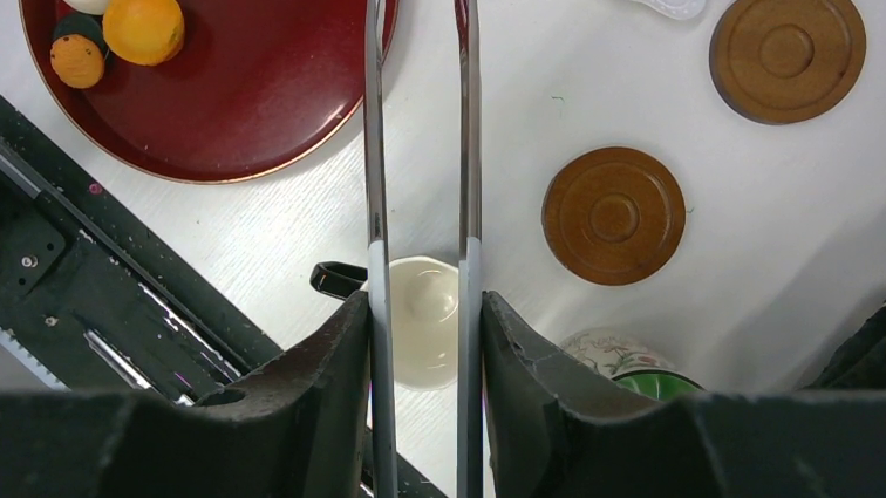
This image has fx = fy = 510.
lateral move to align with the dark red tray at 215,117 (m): 0.177 left
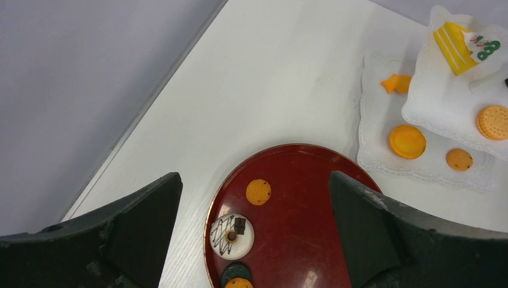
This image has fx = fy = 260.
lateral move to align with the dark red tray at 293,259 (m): 0.059 right
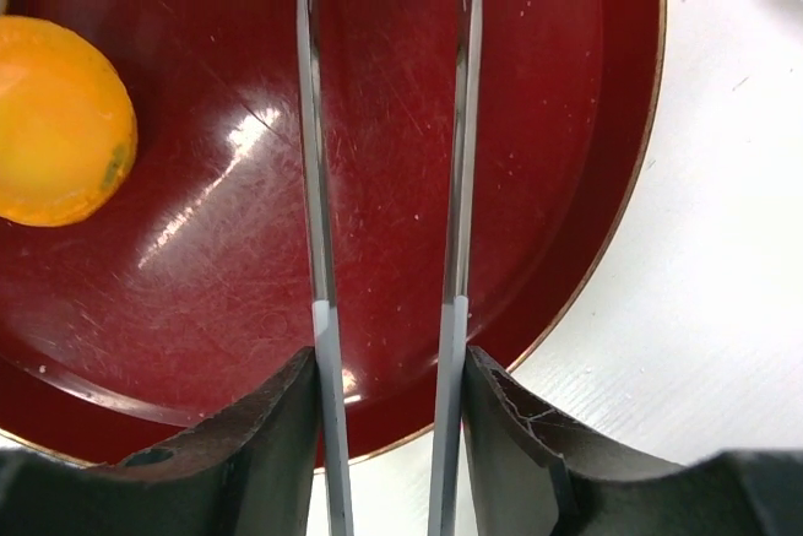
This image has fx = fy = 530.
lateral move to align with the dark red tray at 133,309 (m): 0.101 left
